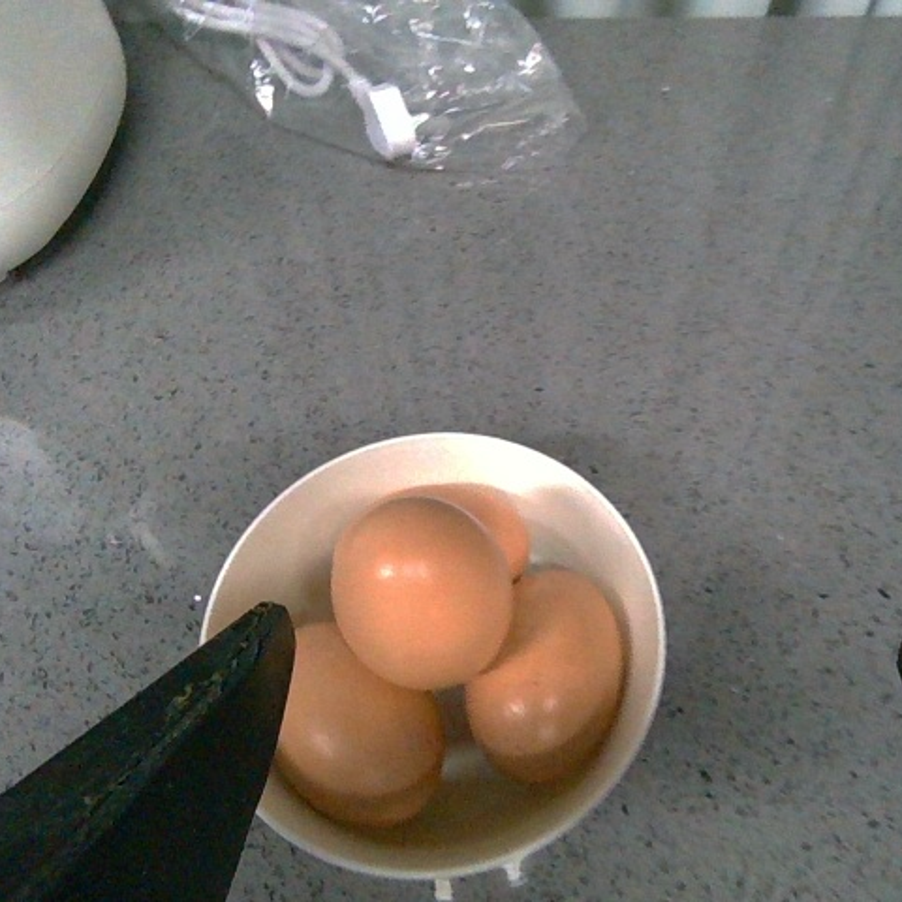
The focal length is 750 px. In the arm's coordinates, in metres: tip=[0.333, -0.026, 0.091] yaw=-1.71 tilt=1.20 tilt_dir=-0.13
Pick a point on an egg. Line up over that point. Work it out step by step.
Egg: pixel (544, 705)
Going straight down, the gripper lands at: (562, 807)
Offset right in the image ≈ -0.004 m
Offset up in the image ≈ 0.022 m
Image right, in the arm's axes = (cos(yaw), sin(yaw)) = (cos(-1.71), sin(-1.71)) = (-0.139, -0.990)
Image up, in the arm's axes = (-sin(yaw), cos(yaw)) = (0.990, -0.139)
Move = offset right × image right + offset up × image up = -0.004 × (-0.139, -0.990) + 0.022 × (0.990, -0.139) = (0.022, 0.001) m
New position = tip + move = (0.333, -0.026) + (0.022, 0.001) = (0.355, -0.025) m
Length of the move = √(0.022² + 0.001²) = 0.022 m
Lined up before the move (within 0.02 m)? 0.022 ≥ 0.02, so no
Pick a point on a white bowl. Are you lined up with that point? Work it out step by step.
White bowl: pixel (483, 822)
Going straight down, the gripper lands at: (562, 807)
Offset right in the image ≈ -0.019 m
Offset up in the image ≈ -0.001 m
Image right, in the arm's axes = (cos(yaw), sin(yaw)) = (cos(-1.71), sin(-1.71)) = (-0.139, -0.990)
Image up, in the arm's axes = (-sin(yaw), cos(yaw)) = (0.990, -0.139)
Move = offset right × image right + offset up × image up = -0.019 × (-0.139, -0.990) + (-0.001) × (0.990, -0.139) = (0.002, 0.019) m
New position = tip + move = (0.333, -0.026) + (0.002, 0.019) = (0.335, -0.007) m
Length of the move = √(0.002² + 0.019²) = 0.019 m
Lined up (within 0.02 m)? 0.019 < 0.02, so yes
